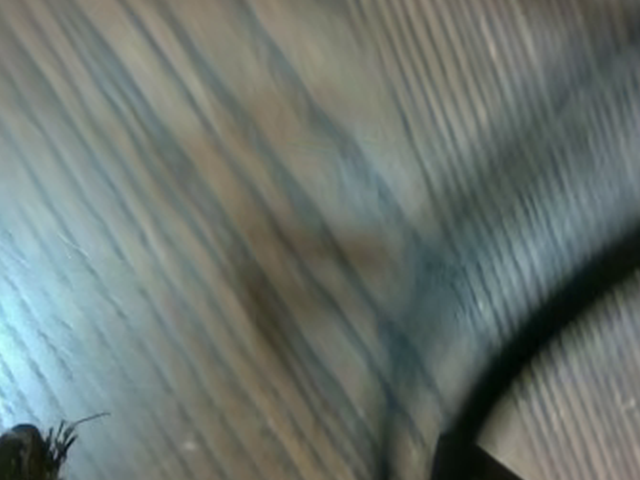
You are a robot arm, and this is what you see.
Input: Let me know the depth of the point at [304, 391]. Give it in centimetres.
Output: 16.1cm
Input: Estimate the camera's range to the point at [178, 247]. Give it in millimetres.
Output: 153mm
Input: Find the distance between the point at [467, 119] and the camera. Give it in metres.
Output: 0.158m
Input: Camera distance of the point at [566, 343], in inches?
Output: 6.6in
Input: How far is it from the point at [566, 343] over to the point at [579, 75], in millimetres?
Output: 68mm
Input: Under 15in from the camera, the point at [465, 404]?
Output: Yes
